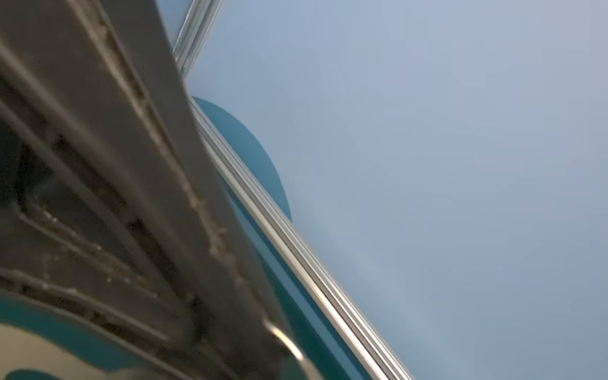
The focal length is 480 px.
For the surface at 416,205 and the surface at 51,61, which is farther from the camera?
the surface at 416,205
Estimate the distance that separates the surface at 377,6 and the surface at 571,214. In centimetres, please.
around 31.9cm
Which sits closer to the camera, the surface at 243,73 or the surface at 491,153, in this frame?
the surface at 491,153
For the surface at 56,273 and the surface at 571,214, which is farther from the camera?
the surface at 571,214
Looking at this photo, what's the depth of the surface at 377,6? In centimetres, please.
around 69.3cm
